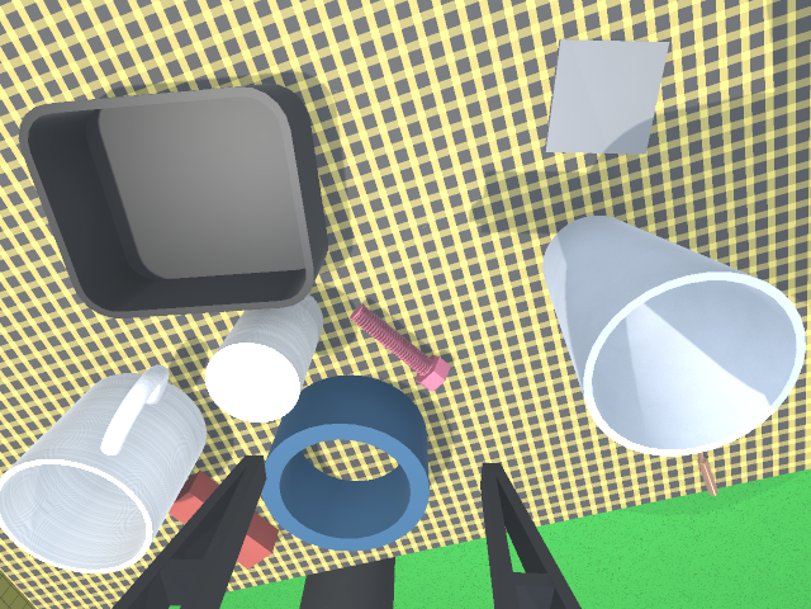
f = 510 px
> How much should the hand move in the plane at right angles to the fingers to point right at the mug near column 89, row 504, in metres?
Left 0.193 m / down 0.164 m
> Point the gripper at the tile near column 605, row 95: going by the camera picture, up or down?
Up
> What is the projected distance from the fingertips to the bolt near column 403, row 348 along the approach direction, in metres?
0.169 m
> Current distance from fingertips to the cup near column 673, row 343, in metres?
0.184 m
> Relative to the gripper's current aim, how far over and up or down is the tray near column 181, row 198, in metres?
Left 0.118 m / up 0.017 m
